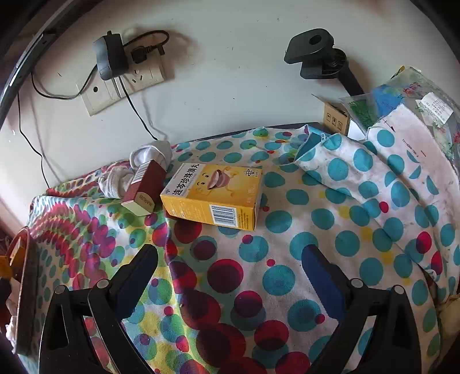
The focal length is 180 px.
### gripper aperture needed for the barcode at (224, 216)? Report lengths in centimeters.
about 2.1 cm

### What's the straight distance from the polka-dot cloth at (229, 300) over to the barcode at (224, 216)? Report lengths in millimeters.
about 68 mm

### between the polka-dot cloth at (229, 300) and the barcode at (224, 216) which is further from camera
the barcode

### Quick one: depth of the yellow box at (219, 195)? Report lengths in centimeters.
about 14.4 cm

